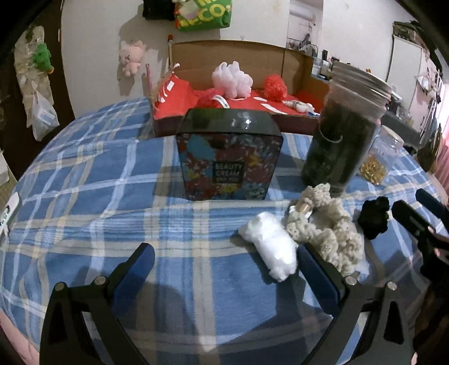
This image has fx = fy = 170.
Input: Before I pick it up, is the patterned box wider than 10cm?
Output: No
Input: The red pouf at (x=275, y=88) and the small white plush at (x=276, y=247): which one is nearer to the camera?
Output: The small white plush
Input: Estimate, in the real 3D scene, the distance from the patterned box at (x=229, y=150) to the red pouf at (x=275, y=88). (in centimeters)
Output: About 32.1cm
